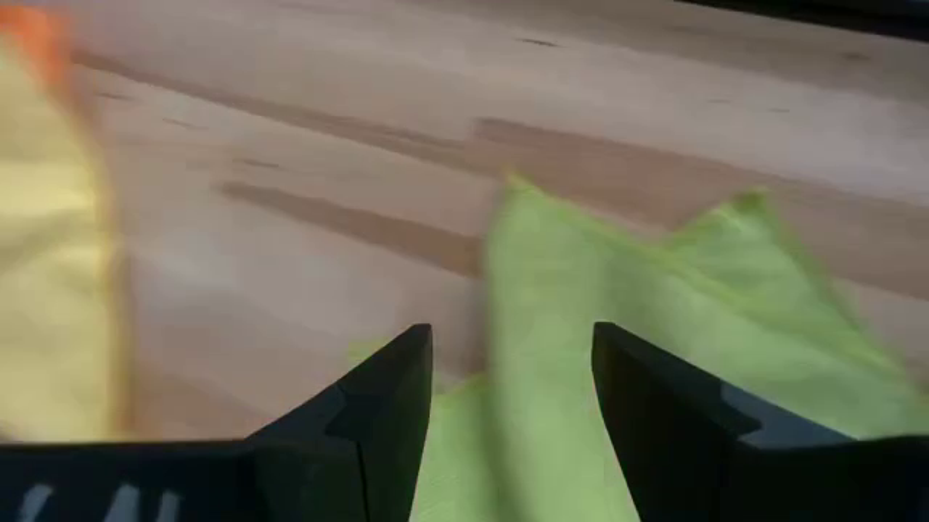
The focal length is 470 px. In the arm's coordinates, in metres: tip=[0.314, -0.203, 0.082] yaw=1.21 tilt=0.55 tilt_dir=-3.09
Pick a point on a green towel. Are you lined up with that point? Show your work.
Green towel: at (720, 292)
Going straight down, the gripper lands at: (547, 338)
Gap right in the image ≈ 0.063 m
Gap up in the image ≈ 0.016 m
Image right, in the arm's axes = (cos(yaw), sin(yaw)) = (cos(1.21), sin(1.21)) = (0.353, 0.936)
Image up, in the arm's axes = (-sin(yaw), cos(yaw)) = (-0.936, 0.353)
Move = gap right × image right + gap up × image up = 0.063 × (0.353, 0.936) + 0.016 × (-0.936, 0.353) = (0.007, 0.065) m
Target = tip + move = (0.314, -0.203) + (0.007, 0.065) = (0.321, -0.138) m
Distance to move = √(0.007² + 0.065²) = 0.065 m
Lined up (within 0.02 m)? 0.065 ≥ 0.02, so no
